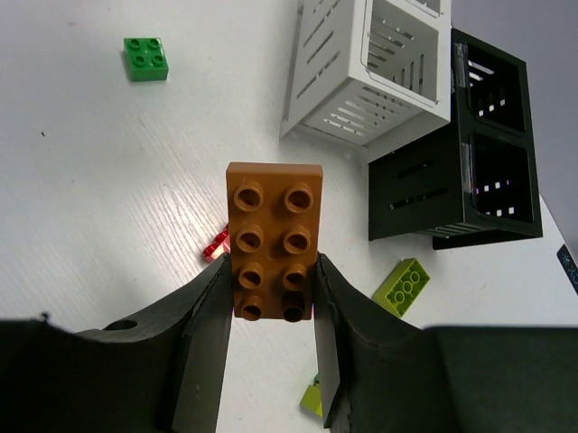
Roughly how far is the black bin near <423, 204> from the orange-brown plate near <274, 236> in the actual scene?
24.7 cm

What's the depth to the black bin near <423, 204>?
33.2 cm

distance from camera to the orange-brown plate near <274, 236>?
12.4 cm

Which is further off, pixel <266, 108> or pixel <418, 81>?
pixel <266, 108>

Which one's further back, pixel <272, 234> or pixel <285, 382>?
pixel <285, 382>

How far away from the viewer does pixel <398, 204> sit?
37.0 cm

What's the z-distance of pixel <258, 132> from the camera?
37.0 cm

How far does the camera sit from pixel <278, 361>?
33.7 cm

